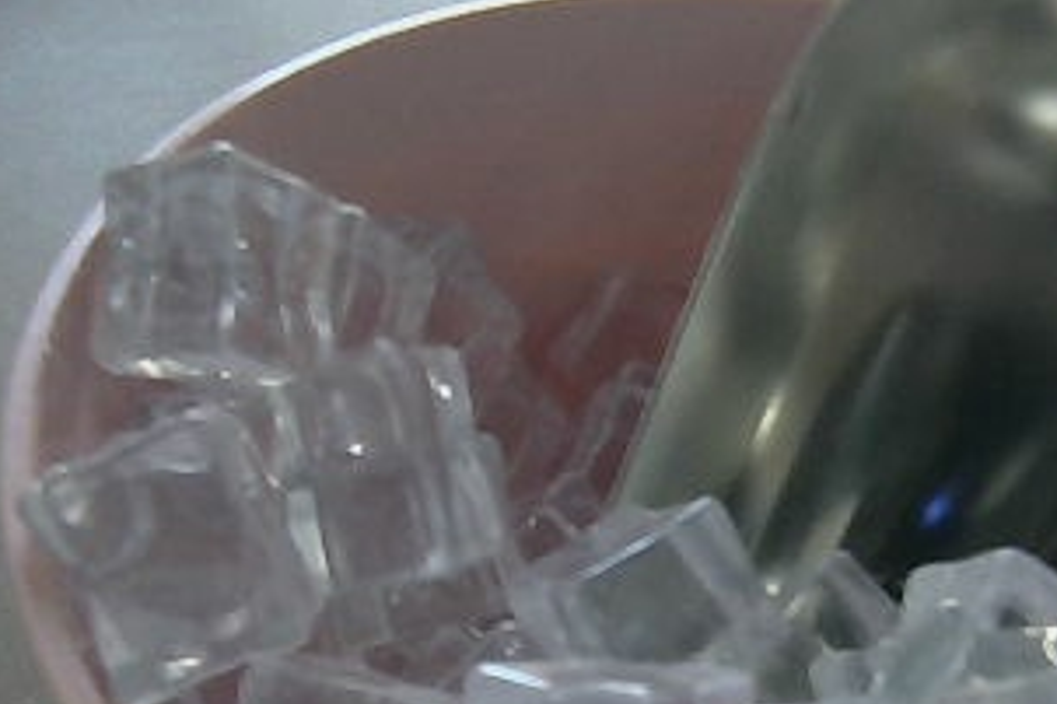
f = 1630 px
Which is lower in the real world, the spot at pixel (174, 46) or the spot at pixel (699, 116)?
spot at pixel (174, 46)

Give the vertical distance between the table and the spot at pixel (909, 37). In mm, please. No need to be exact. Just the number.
111

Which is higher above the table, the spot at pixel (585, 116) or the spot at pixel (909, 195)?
spot at pixel (909, 195)

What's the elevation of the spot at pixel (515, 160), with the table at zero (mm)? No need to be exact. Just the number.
73

